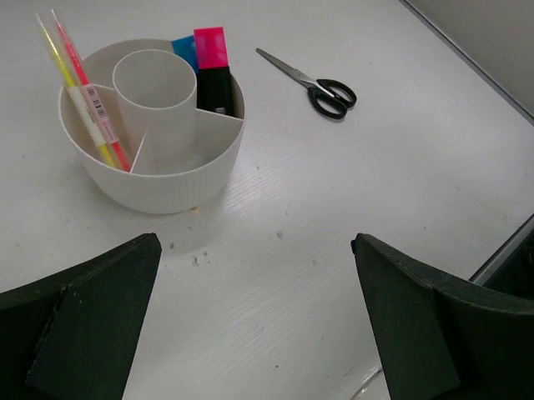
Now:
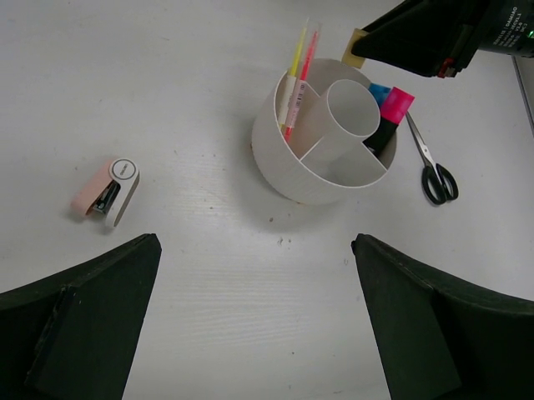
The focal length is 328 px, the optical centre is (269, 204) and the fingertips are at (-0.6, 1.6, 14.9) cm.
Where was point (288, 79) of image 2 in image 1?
[71, 94]
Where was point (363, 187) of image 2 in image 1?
[227, 150]
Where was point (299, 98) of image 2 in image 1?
[98, 106]
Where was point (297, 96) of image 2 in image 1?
[93, 105]
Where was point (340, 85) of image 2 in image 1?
[124, 65]
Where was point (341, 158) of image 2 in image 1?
[198, 135]
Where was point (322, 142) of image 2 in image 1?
[151, 137]
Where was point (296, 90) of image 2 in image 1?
[88, 99]
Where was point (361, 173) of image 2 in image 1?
[226, 138]
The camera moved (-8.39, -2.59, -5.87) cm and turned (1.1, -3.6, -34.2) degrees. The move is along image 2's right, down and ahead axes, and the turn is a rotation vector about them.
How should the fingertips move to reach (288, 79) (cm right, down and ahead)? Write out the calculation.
In image 1: (71, 94)
Lens distortion: small
Corrected for the turn = (71, 94) rotated by (-1.1, 3.6, 34.2) degrees = (188, 21)
Disparity in x = 188 - 288 = -100 px
Pixels from centre = 188 - 269 = -81 px
Depth = (focal length * move right - pixels from centre * move ahead) / disparity = (328 * (-8.39) - (-81) * (-5.87)) / (-100) = (-2751.92 - 475.47) / (-100) = -3227.39 / (-100) = 32.3 cm
Right of the camera = (x - centre x) * depth / focal length = (288 - 269) * 32.3 / 328 = 1.9 cm
Down from the camera = (y - centre y) * depth / focal length = (79 - 204) * 32.3 / 328 = -12.3 cm
Offset = (right, down, depth) - fingertips = (1.9, -12.3, 32.3) - (-0.6, 1.6, 14.9) = (2.5, -13.9, 17.4) cm
Between the fingers? no
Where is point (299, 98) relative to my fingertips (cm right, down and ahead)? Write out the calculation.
In image 1: (98, 106)
Lens distortion: small
Corrected for the turn = (98, 106) rotated by (-1.1, 3.6, 34.2) degrees = (203, 44)
Disparity in x = 203 - 299 = -96 px
Pixels from centre = 203 - 269 = -66 px
Depth = (focal length * move right - pixels from centre * move ahead) / disparity = (328 * (-8.39) - (-66) * (-5.87)) / (-96) = (-2751.92 - 387.42) / (-96) = -3139.34 / (-96) = 32.7 cm
Right of the camera = (x - centre x) * depth / focal length = (299 - 269) * 32.7 / 328 = 3.0 cm
Down from the camera = (y - centre y) * depth / focal length = (98 - 204) * 32.7 / 328 = -10.6 cm
Offset = (right, down, depth) - fingertips = (3.0, -10.6, 32.7) - (-0.6, 1.6, 14.9) = (3.6, -12.2, 17.8) cm
Between the fingers? no
